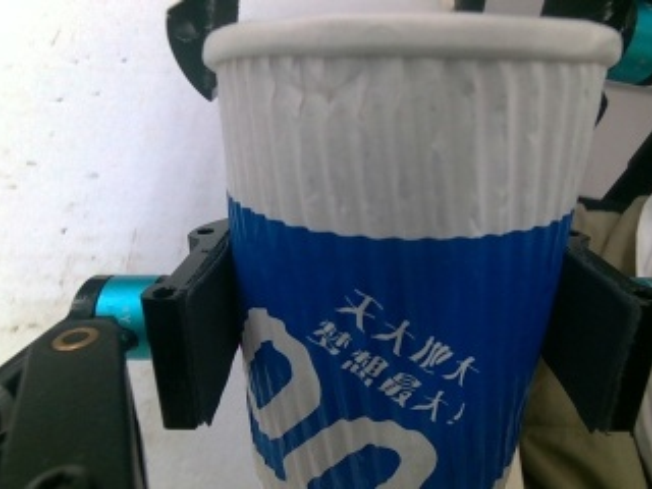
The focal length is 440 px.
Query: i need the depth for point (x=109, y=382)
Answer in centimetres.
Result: Estimated at 5.9 cm.
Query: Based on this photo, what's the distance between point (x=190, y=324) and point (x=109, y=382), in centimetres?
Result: My estimate is 1.7 cm.
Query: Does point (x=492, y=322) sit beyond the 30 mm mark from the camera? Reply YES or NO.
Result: YES
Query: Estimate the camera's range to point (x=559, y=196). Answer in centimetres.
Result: Approximately 6.6 cm.
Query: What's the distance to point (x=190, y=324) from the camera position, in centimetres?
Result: Close to 7.5 cm.
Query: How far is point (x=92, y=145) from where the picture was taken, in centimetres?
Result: 23.6 cm.
